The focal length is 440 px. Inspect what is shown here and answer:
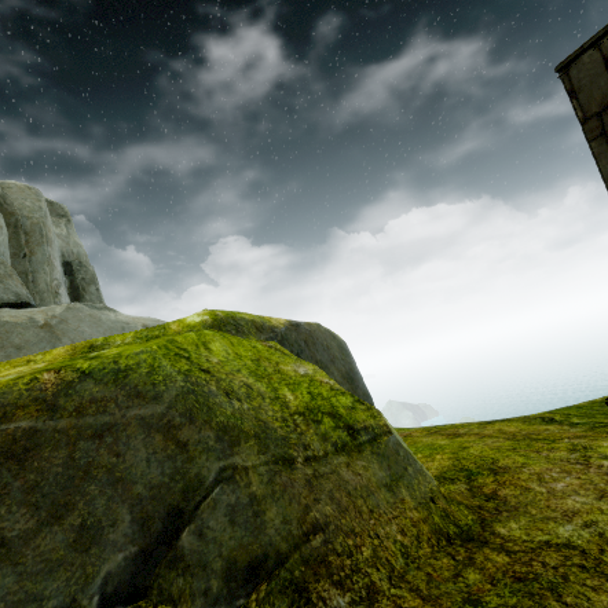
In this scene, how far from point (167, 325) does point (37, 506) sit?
5.29 feet

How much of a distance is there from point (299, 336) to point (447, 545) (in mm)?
2432

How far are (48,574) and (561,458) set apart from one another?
2051 millimetres

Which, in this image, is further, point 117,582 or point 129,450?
point 129,450

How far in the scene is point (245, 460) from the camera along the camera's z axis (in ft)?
4.90

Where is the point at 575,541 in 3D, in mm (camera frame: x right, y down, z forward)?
(825, 717, 1309)

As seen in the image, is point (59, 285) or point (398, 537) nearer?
point (398, 537)

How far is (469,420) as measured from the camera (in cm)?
7095

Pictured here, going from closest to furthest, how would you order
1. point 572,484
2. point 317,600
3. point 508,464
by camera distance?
point 317,600
point 572,484
point 508,464

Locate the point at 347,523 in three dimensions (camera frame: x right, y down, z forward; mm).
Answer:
(142, 684, 1411)

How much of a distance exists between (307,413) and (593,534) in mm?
1035

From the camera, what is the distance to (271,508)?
1.39 m

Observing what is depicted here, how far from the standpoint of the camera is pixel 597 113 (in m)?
4.24

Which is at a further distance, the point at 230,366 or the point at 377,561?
the point at 230,366

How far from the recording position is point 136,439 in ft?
4.82

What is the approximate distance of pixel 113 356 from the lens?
1.71m

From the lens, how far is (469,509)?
5.32 ft

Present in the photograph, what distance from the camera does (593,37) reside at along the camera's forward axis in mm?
4148

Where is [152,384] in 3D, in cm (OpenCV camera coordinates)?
(-52, 28, 161)

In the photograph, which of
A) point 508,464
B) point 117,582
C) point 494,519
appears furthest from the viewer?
point 508,464

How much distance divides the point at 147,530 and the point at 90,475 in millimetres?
244

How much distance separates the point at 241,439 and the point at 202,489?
0.68 ft

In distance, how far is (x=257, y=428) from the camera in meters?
1.64
